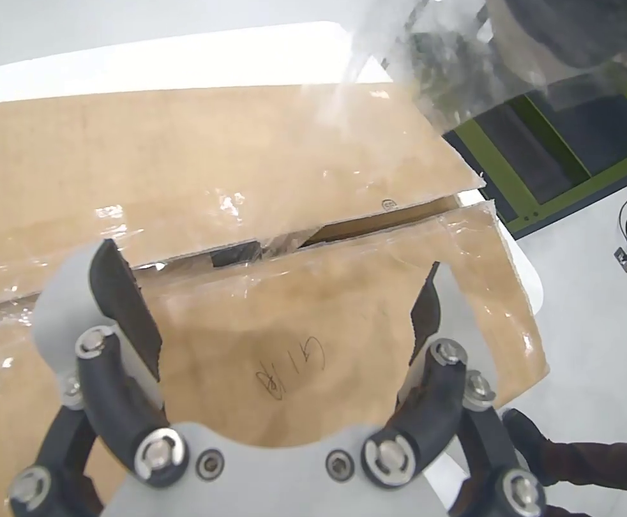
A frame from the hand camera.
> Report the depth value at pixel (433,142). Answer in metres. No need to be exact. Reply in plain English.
The range from the camera to pixel (433,142) is 0.24 metres.
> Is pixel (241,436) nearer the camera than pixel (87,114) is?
Yep.
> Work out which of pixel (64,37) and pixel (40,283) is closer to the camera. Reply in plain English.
In this photo, of pixel (64,37) and pixel (40,283), the one closer to the camera is pixel (40,283).
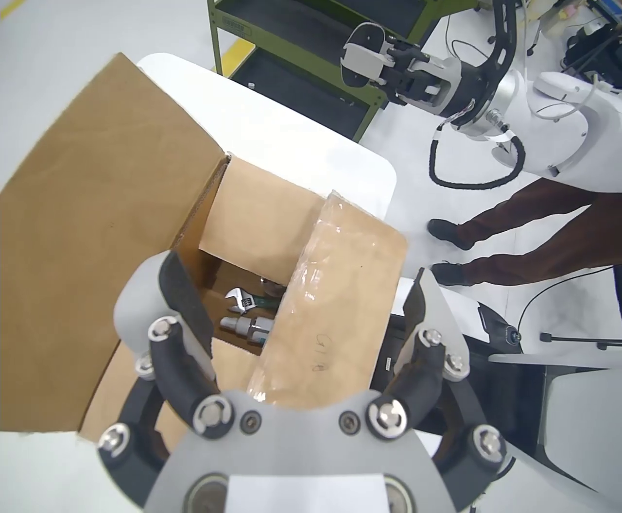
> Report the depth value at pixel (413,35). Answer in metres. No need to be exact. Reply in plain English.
The range from the camera to pixel (413,35) is 0.59 metres.
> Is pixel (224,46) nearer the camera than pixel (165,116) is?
Nope.
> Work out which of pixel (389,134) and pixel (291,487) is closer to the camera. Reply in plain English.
In this photo, of pixel (389,134) and pixel (291,487), the one closer to the camera is pixel (291,487).
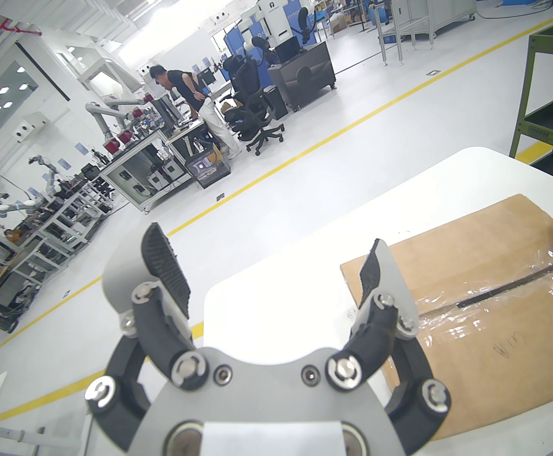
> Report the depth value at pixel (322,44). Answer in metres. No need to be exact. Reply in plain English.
The range from the camera to pixel (322,44) is 2.85 metres.
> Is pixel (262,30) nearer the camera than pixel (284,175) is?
Nope.
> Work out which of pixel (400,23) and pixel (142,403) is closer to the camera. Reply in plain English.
In this photo, of pixel (400,23) and pixel (142,403), the one closer to the camera is pixel (142,403).
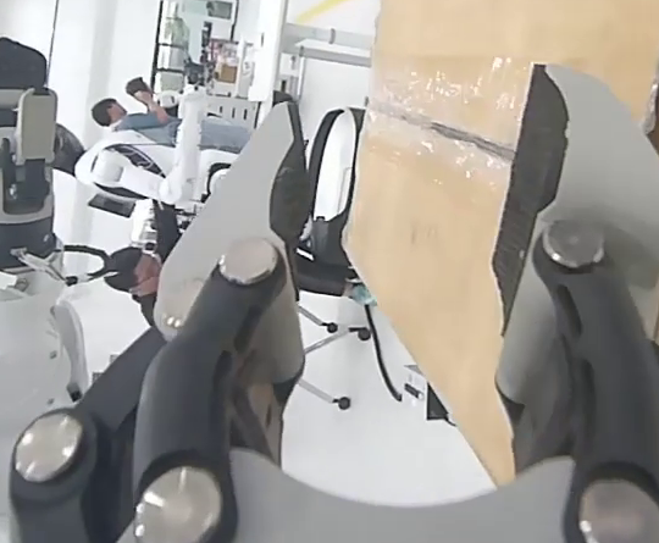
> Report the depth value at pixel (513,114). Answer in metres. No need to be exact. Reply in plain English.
The range from the camera to pixel (513,114) is 0.21 metres.
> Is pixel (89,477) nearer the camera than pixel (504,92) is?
Yep.
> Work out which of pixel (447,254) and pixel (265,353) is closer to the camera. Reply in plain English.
In this photo, of pixel (447,254) and pixel (265,353), the one closer to the camera is pixel (265,353).
